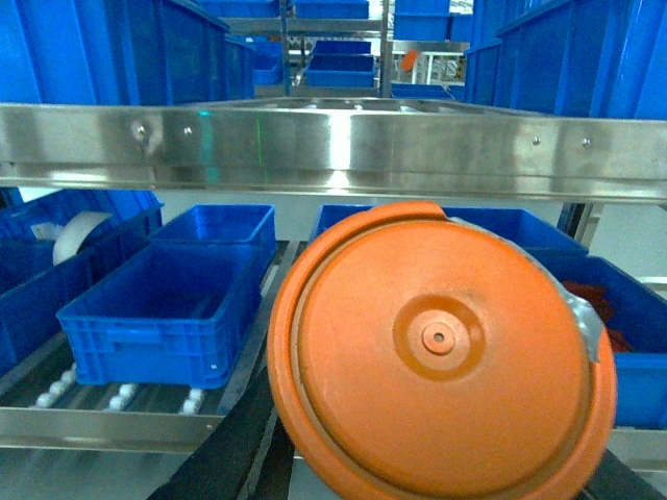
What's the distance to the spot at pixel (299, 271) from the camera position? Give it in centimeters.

6.8 cm

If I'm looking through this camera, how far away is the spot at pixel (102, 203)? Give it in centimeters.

122.8 cm

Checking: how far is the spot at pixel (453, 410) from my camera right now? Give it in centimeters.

6.4 cm

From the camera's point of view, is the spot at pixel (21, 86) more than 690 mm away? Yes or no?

No

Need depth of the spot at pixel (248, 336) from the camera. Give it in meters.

1.008 m

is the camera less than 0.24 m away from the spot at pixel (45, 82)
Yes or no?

No

